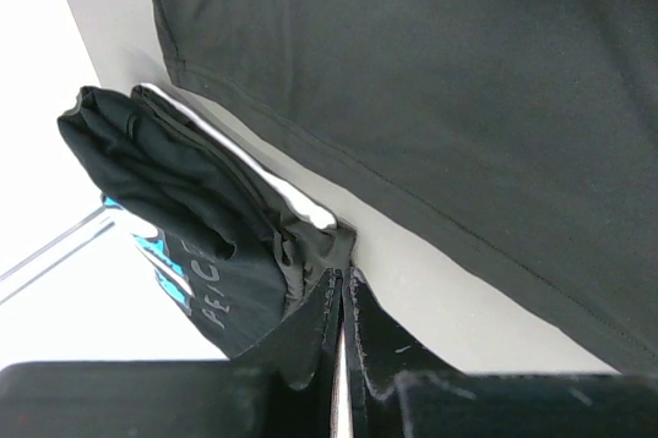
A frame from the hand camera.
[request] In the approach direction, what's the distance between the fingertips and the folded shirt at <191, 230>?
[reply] About 10.2 cm
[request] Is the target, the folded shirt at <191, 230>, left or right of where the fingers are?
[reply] Left
